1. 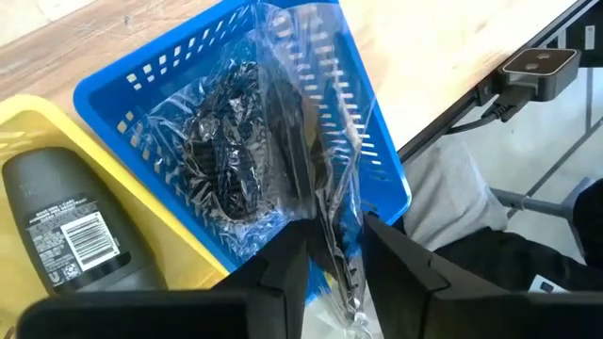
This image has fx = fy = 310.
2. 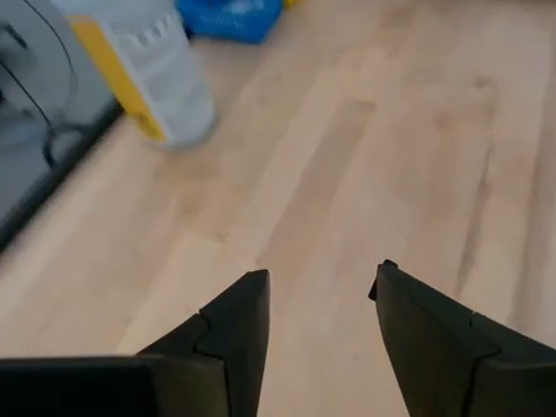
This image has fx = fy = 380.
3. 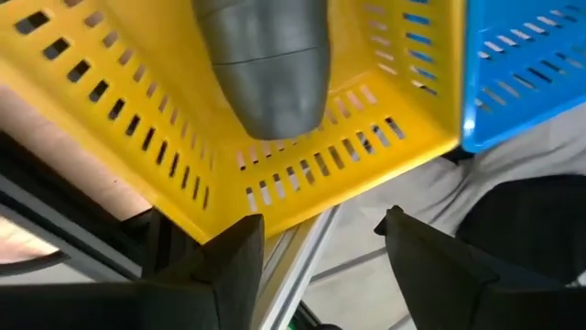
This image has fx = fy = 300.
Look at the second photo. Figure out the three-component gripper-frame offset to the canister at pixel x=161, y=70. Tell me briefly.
It needs 5.8 inches to the left, 2.5 inches up and 13.4 inches forward.
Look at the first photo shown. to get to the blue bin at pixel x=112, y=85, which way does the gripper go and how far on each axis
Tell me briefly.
Shift 3.1 inches to the left, 1.9 inches up and 0.6 inches forward.
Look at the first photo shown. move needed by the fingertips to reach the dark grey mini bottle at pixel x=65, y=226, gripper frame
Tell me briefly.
You'd move 4.3 inches to the left, 0.4 inches down and 0.6 inches forward.
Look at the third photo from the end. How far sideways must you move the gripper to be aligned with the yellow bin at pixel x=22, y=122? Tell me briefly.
About 4.2 inches to the left.
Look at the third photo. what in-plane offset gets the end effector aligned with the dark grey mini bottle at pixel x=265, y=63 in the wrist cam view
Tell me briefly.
You'd go 0.7 inches to the left and 2.1 inches up.
